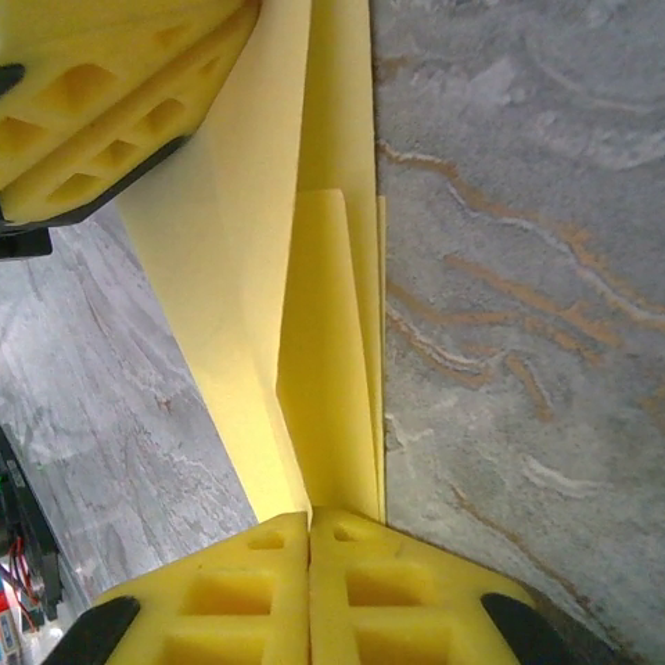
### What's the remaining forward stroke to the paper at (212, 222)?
Roughly 4.2 centimeters ahead of the tips.

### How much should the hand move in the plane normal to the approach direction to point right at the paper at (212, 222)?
The offset is 2.0 centimeters left and 4.5 centimeters up.

